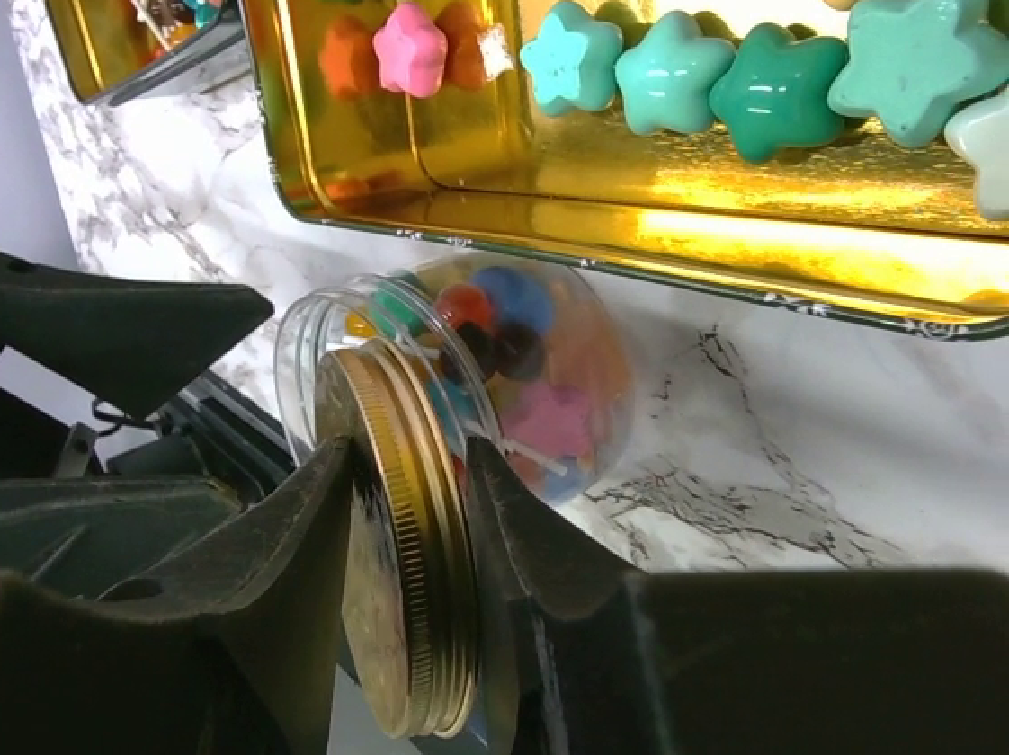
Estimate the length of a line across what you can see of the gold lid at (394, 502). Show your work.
True size ≈ 8.1 cm
Endpoints: (371, 340), (429, 733)
Size in pixels = √((429 - 371)² + (733 - 340)²) = 397 px
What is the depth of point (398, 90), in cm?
19.6
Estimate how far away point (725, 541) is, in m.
0.182
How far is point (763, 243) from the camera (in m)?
0.146
